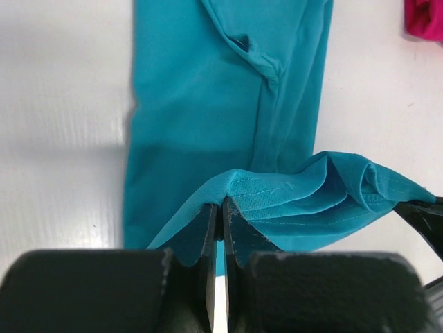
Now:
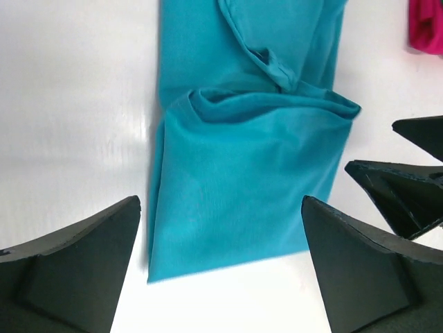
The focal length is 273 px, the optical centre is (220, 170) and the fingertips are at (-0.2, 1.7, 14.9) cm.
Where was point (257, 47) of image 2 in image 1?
[237, 34]
